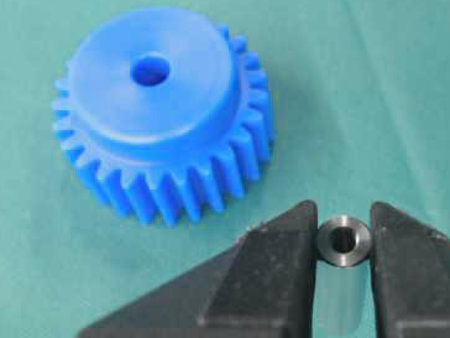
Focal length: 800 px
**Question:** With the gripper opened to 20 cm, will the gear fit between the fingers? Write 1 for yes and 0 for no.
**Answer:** 1

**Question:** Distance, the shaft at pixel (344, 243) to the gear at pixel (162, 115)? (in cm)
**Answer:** 14.5 cm.

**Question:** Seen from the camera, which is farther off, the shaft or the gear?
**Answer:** The gear.

